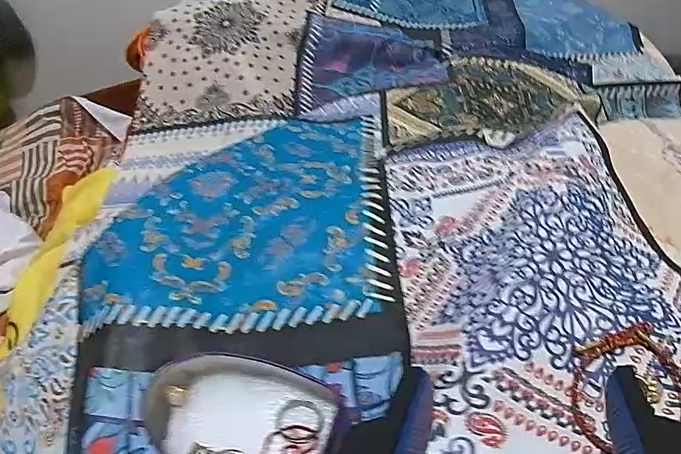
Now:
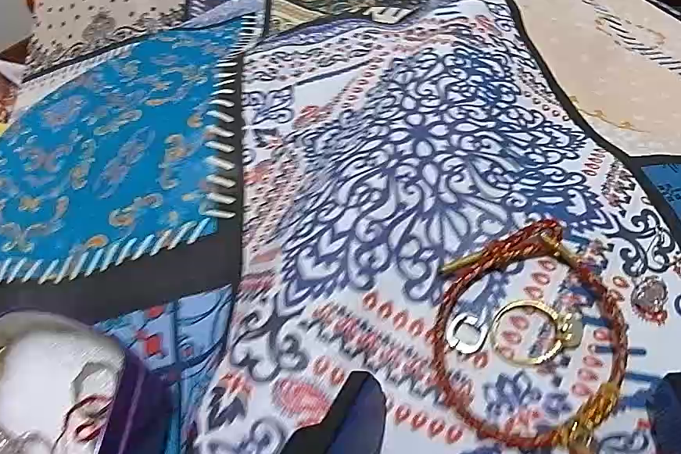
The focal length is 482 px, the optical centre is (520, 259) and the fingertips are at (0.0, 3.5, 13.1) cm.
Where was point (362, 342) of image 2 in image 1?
[524, 392]
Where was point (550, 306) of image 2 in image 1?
[642, 376]
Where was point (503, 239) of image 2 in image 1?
[613, 333]
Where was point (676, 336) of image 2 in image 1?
out of view
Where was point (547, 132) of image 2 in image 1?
[634, 256]
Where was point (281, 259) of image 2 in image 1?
[463, 337]
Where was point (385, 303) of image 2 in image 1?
[538, 369]
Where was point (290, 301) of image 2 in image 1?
[475, 364]
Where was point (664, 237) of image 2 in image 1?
out of view
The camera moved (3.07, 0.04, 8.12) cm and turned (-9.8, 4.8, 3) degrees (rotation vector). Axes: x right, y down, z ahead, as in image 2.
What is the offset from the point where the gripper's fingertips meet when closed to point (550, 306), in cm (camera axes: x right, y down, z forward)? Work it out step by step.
Same point in image 1: (642, 376)
Lens distortion: too large to triangulate
Depth ≈ 14.1 cm
Right of the camera = (x - centre x) * depth / focal length = (550 - 520) * 14.1 / 482 = 0.9 cm
Down from the camera = (y - centre y) * depth / focal length = (306 - 259) * 14.1 / 482 = 1.4 cm
Offset = (right, down, depth) - fingertips = (0.9, 1.4, 14.1) - (0.0, 3.5, 13.1) = (0.9, -2.1, 1.0) cm
Between the fingers? no
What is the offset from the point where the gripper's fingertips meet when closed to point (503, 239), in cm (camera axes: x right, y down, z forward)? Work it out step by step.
Same point in image 1: (613, 333)
Lens distortion: small
Corrected for the turn = (613, 333) rotated by (9.8, -4.8, -3) degrees = (572, 246)
Parallax in x = 572 - 503 = 69 px
Pixels from centre = 572 - 520 = 52 px
Depth = (focal length * move right - pixels from centre * move ahead) / parallax = (482 * 3.07 - 52 * 8.12) / 69 = (1479.74 - 422.24) / 69 = 1057.5 / 69 = 15.3 cm
Right of the camera = (x - centre x) * depth / focal length = (503 - 520) * 15.3 / 482 = -0.5 cm
Down from the camera = (y - centre y) * depth / focal length = (239 - 259) * 15.3 / 482 = -0.6 cm
Offset = (right, down, depth) - fingertips = (-0.5, -0.6, 15.3) - (0.0, 3.5, 13.1) = (-0.5, -4.1, 2.2) cm
Between the fingers? no
